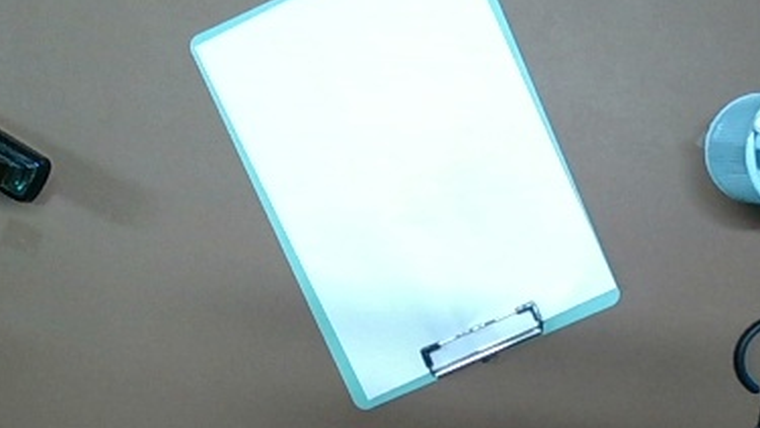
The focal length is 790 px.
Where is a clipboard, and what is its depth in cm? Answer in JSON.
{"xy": [375, 94], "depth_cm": 58.4}
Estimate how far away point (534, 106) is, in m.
0.583
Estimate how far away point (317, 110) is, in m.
0.586
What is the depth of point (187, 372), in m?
0.614
